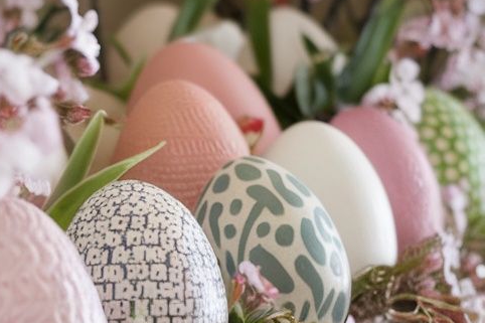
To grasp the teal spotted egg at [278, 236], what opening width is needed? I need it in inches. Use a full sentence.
Width-wise, the teal spotted egg at [278, 236] comes in at 1.5 in.
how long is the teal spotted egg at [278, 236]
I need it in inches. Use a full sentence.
Taking its longest dimension, the teal spotted egg at [278, 236] measures about 2.3 in.
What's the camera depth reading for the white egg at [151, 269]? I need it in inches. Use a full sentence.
The distance from the camera to the white egg at [151, 269] is 19.7 in.
